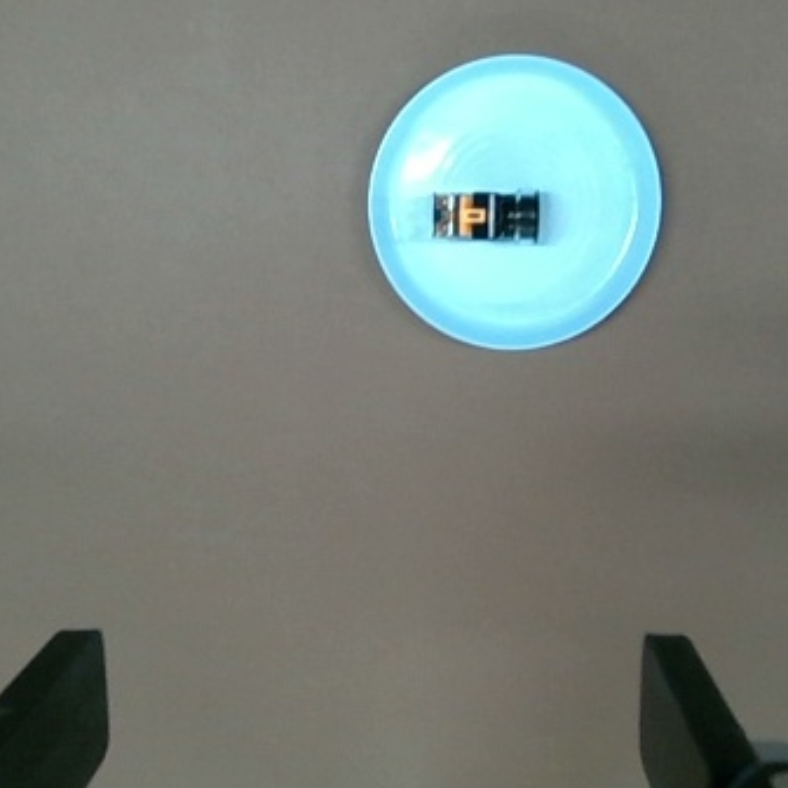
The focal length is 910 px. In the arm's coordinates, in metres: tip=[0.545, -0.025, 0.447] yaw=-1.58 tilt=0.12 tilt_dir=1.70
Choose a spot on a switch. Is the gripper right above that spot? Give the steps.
Switch: at (488, 212)
Spot straight below the gripper: (495, 362)
Offset right in the image ≈ -0.001 m
Offset up in the image ≈ 0.099 m
Image right, in the arm's axes = (cos(yaw), sin(yaw)) = (cos(-1.58), sin(-1.58)) = (-0.009, -1.000)
Image up, in the arm's axes = (-sin(yaw), cos(yaw)) = (1.000, -0.009)
Move = offset right × image right + offset up × image up = -0.001 × (-0.009, -1.000) + 0.099 × (1.000, -0.009) = (0.099, 0.000) m
Target = tip + move = (0.545, -0.025) + (0.099, 0.000) = (0.644, -0.025) m
Length of the move = √(0.099² + 0.000²) = 0.099 m
Lined up (within 0.02 m)? 0.099 ≥ 0.02, so no
